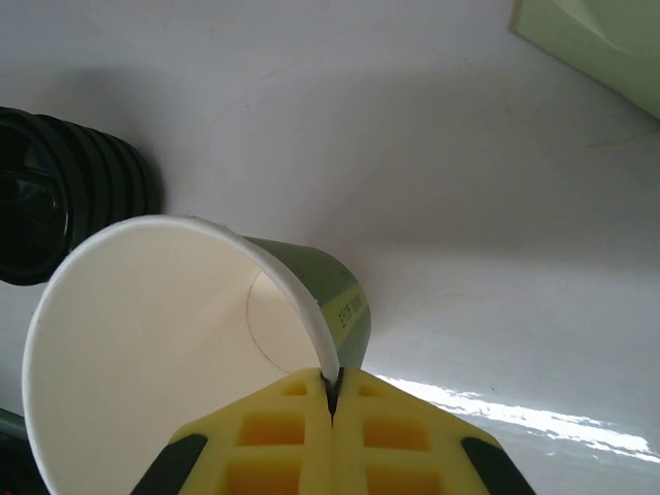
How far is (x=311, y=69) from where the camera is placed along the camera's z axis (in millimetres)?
214

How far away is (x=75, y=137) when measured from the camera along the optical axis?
204 millimetres

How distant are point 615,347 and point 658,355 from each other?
0.59 inches

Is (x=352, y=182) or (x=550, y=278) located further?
(x=352, y=182)

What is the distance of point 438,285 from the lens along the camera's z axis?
0.20 metres

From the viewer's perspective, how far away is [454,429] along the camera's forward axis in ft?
0.21

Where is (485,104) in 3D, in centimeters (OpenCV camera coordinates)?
(7.2, -6.5, 18.4)

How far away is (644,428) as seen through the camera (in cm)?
16.7

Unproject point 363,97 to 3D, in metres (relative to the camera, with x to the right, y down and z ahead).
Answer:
(0.018, -0.076, 0.204)

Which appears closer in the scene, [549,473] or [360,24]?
[549,473]

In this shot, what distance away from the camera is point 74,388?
0.12 metres

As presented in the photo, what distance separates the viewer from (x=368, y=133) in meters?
0.20

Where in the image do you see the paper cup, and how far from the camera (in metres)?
(155,340), 0.140 metres

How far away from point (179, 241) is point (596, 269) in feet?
0.55

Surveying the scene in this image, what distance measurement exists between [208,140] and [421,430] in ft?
0.70

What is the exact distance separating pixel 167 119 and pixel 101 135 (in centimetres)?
4.0

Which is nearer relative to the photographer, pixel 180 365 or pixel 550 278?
pixel 180 365

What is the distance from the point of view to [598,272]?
171mm
